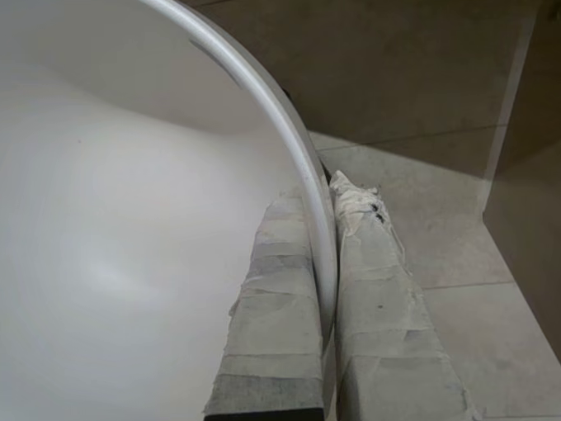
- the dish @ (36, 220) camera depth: 15.8 cm
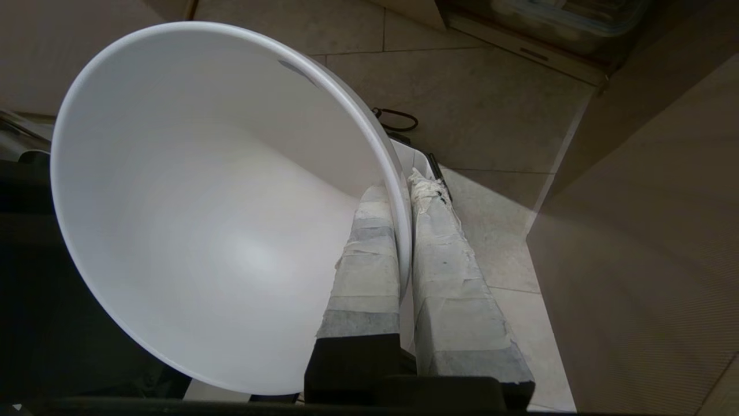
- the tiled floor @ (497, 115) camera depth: 104.9 cm
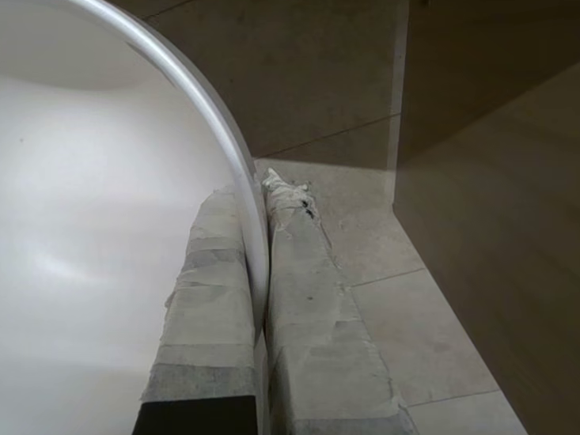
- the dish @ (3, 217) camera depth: 15.1 cm
